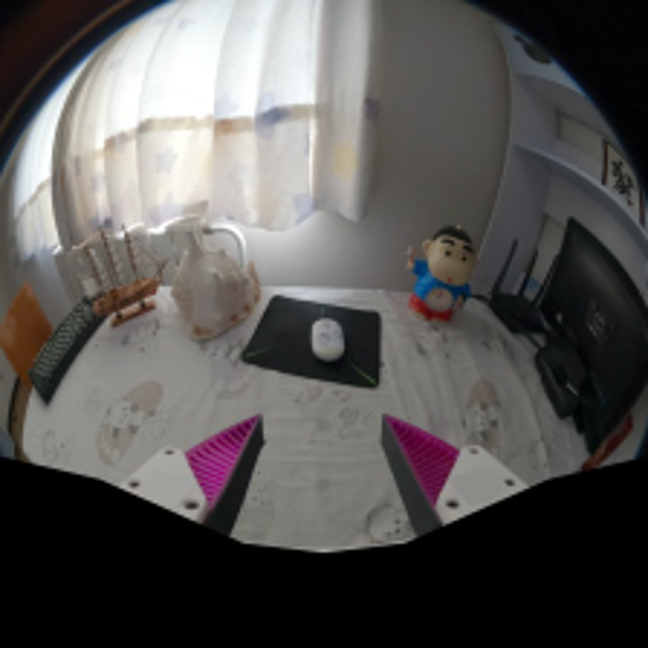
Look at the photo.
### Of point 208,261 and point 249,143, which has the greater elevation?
Point 249,143.

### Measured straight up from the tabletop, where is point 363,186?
22.8 cm.

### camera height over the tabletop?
36.2 cm.

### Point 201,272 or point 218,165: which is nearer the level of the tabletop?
Point 201,272.

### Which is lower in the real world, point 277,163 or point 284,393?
Point 284,393.

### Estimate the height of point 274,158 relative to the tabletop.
29.2 cm.

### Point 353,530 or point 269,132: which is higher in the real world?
Point 269,132.

